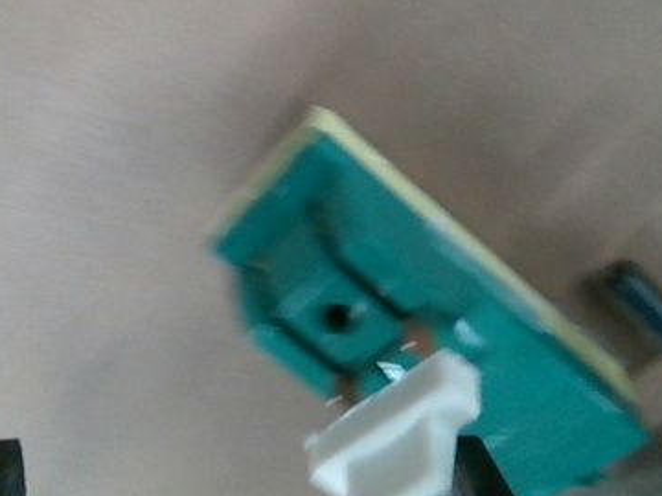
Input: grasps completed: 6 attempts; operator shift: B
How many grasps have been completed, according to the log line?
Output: 6 attempts
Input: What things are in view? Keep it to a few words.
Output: green rectangular object, white piece, dark objects at the edges, beige surface
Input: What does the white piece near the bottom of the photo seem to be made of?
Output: It looks like it is made of plastic.
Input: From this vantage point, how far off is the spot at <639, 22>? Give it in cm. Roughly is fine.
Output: 17 centimetres
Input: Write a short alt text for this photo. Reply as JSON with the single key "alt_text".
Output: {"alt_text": "Blurry close-up of a green and pale yellow rectangular object with a white piece in front of it, on a beige surface"}
